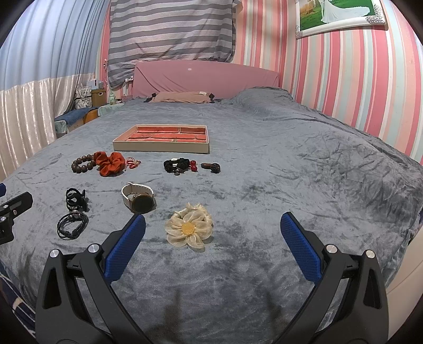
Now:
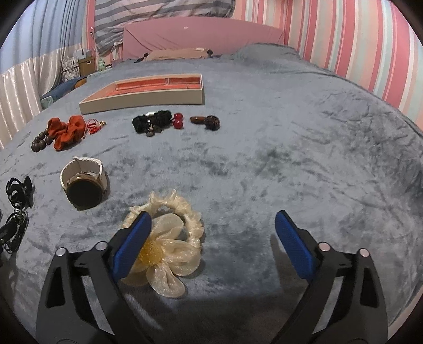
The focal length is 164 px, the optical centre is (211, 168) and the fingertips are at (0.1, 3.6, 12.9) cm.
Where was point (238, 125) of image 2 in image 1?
[232, 169]
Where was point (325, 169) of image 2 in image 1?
[290, 195]
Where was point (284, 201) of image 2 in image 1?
[257, 213]
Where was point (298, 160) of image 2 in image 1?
[270, 190]
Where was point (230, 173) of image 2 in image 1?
[226, 198]
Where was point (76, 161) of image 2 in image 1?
[130, 185]
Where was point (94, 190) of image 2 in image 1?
[149, 203]
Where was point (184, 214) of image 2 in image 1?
[203, 213]
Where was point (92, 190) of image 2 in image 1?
[148, 202]
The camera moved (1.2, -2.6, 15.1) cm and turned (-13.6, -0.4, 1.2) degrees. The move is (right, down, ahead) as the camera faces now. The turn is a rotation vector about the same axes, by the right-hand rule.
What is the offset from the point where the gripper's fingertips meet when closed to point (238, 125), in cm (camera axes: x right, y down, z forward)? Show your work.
In image 1: (232, 169)
Lens distortion: small
Without the rotation = (232, 169) rotated by (13.6, 0.4, -1.2) degrees = (233, 129)
Disparity in x = 233 - 238 = -5 px, too small to triangulate
Depth ≈ 28.0 cm
Right of the camera ≈ 4.7 cm
Down from the camera ≈ -7.6 cm
From the fingertips = (right, down, depth) - fingertips = (4.7, -7.6, 28.0) - (0.1, 3.6, 12.9) = (4.6, -11.2, 15.1) cm
Would closing now pinch that exact spot? no
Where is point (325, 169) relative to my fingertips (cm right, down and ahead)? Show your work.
In image 1: (290, 195)
Lens distortion: too large to triangulate
Depth ≈ 21.0 cm
Right of the camera ≈ 17.8 cm
Down from the camera ≈ 0.2 cm
From the fingertips = (right, down, depth) - fingertips = (17.8, 0.2, 21.0) - (0.1, 3.6, 12.9) = (17.7, -3.4, 8.1) cm
Would closing now pinch that exact spot? no
